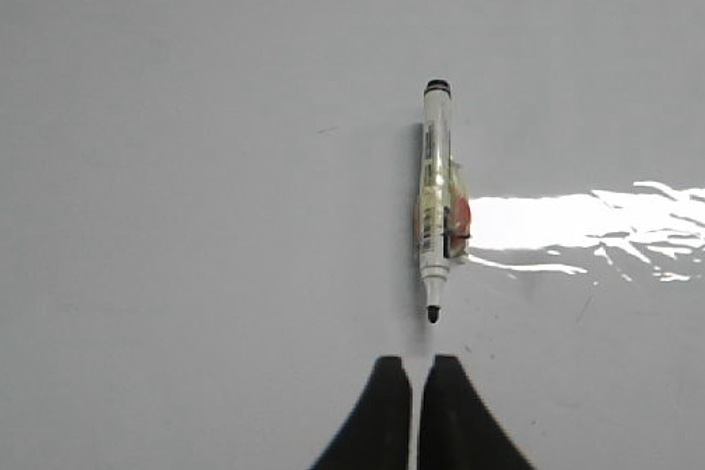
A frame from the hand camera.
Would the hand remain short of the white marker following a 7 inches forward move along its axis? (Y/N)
Y.

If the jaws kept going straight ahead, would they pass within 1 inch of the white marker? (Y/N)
N.

